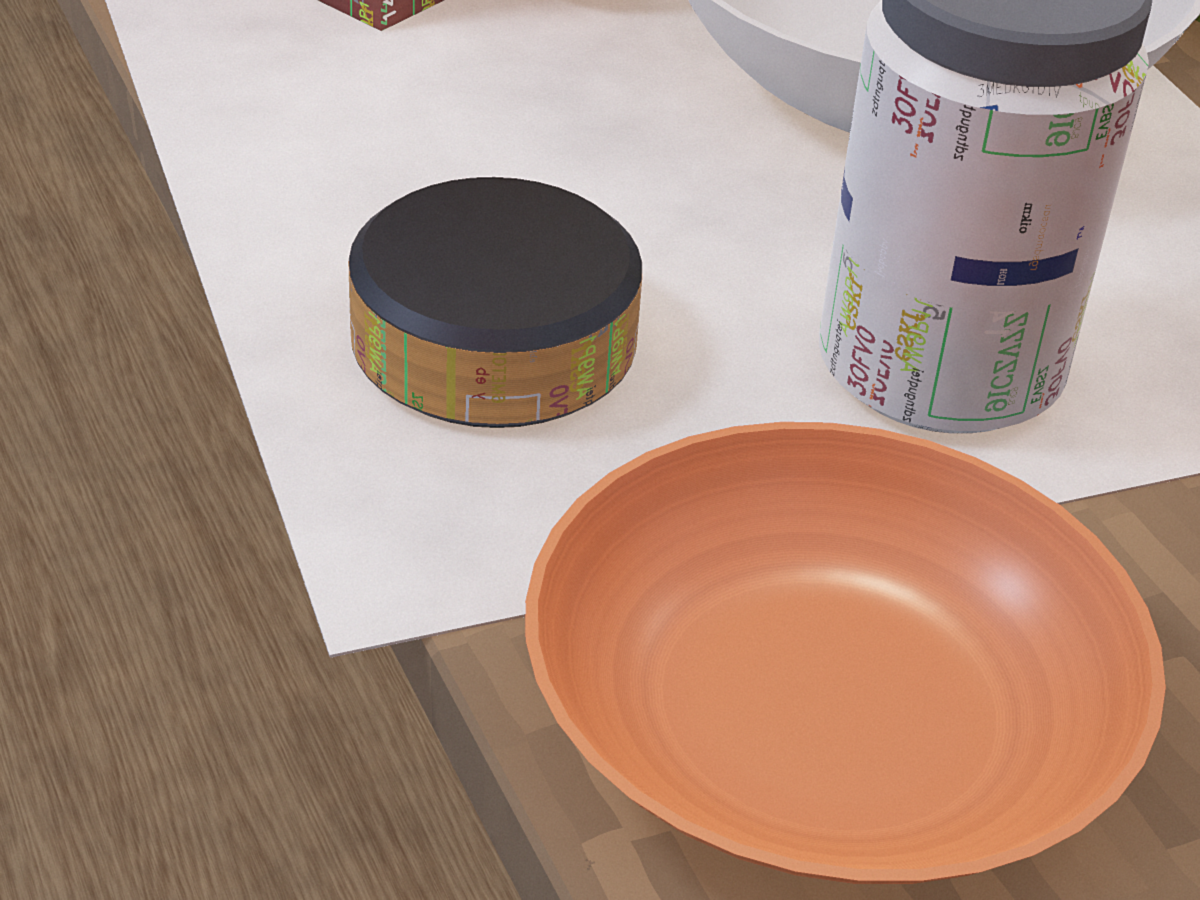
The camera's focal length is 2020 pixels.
farther from viewpoint the bowl at (844, 652) vs the spot at (17, 281) - the spot at (17, 281)
the can at (494, 301) distance from lens - 56.2 cm
range to the spot at (1104, 130) - 52.1 cm
depth of the spot at (934, 38) - 51.0 cm
measured depth of the spot at (484, 317) - 55.6 cm
the spot at (799, 97) depth estimate - 67.2 cm
the spot at (1, 736) compared to the spot at (590, 196), nearer - the spot at (590, 196)
